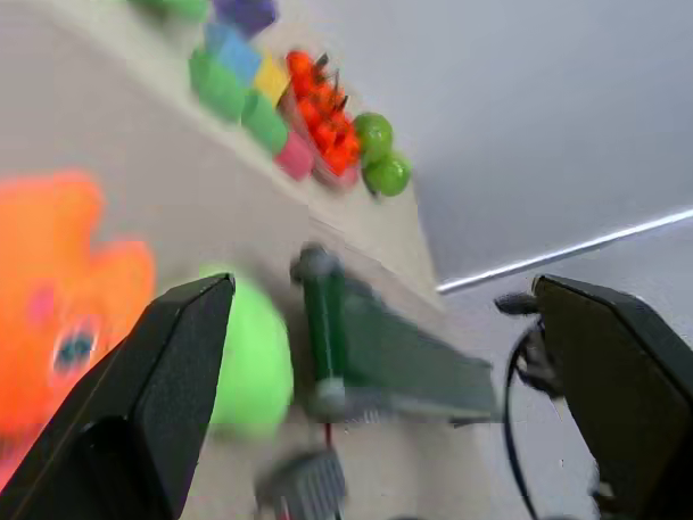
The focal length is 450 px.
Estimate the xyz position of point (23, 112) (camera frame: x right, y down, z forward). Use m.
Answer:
(-0.165, -0.076, 0.225)

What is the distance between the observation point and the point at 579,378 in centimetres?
8.6

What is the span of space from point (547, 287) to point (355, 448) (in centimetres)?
32.1

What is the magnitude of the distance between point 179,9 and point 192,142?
96 millimetres

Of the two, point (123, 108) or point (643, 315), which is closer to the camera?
point (643, 315)

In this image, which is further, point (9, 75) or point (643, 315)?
point (9, 75)

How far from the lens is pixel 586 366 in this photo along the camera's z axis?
8.4cm

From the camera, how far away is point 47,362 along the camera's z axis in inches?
6.10

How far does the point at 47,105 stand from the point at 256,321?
0.538ft

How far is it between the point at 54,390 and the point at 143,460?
12.0 cm

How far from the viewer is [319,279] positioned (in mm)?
316

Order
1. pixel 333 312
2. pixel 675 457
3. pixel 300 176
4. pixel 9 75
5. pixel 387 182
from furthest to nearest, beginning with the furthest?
pixel 387 182 → pixel 300 176 → pixel 333 312 → pixel 9 75 → pixel 675 457

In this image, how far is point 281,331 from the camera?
0.906 feet

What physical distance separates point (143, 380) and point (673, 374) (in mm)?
75

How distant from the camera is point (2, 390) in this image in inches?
5.69

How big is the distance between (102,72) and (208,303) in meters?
0.266

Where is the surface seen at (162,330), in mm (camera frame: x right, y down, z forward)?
(-30, 11, 72)

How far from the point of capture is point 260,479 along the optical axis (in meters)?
0.275

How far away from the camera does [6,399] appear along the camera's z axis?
14.5 centimetres

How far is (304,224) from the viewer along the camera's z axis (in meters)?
0.456

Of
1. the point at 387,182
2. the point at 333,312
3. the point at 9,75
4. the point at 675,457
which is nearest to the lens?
the point at 675,457

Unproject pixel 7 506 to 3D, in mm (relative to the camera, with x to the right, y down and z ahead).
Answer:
(-39, 28, 50)

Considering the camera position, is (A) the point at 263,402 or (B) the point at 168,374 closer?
(B) the point at 168,374
